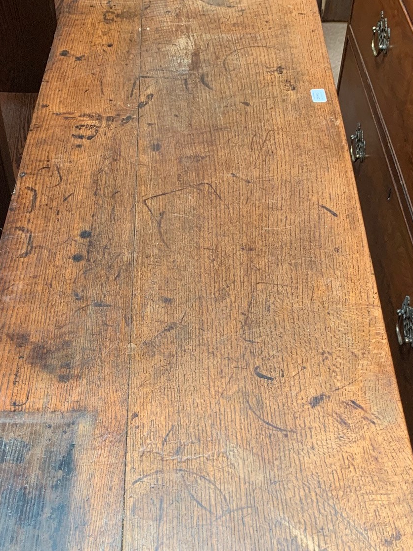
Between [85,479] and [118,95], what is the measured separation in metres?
0.68

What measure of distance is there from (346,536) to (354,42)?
1.46 meters

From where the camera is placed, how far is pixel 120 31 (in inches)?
52.2

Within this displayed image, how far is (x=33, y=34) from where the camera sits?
1.83 m

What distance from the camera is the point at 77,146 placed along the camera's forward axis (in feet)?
3.56

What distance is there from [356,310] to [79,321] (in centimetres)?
33

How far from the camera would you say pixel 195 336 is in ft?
2.74

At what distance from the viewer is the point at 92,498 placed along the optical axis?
69 cm

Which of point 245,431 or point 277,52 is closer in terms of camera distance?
point 245,431

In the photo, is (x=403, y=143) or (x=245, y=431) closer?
(x=245, y=431)

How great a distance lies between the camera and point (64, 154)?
107 cm

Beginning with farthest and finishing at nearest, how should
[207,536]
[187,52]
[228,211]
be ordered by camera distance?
1. [187,52]
2. [228,211]
3. [207,536]

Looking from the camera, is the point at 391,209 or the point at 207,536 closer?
the point at 207,536

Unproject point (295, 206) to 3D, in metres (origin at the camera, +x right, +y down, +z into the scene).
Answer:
(0.12, -0.09, 1.01)

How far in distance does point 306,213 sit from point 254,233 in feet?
0.28

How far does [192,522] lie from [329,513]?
13 centimetres

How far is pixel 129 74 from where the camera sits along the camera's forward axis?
1.22m

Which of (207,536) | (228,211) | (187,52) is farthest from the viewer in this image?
(187,52)

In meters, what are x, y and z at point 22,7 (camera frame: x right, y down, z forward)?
(-0.43, -0.63, 1.79)

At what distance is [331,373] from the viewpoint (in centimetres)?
81

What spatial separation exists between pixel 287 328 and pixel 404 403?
0.64 meters

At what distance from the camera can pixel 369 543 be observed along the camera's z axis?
0.67 metres

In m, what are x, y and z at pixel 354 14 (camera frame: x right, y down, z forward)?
(0.37, -0.64, 1.87)
